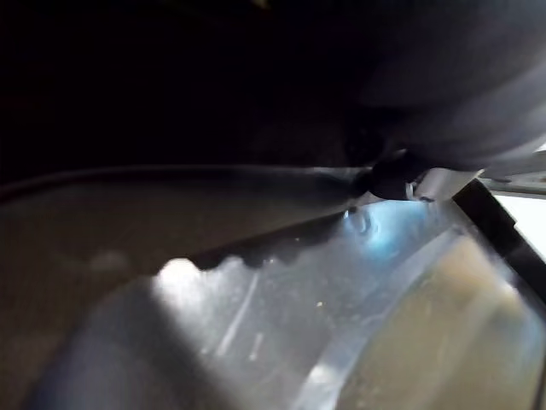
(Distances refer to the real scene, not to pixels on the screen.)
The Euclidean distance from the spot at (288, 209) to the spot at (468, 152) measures 2 in.
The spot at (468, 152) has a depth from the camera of 3 in.
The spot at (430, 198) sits 4 in from the camera.
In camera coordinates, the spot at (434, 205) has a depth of 6 in.
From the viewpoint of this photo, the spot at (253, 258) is 3 in away.
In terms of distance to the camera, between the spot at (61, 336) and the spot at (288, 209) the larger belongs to the spot at (288, 209).
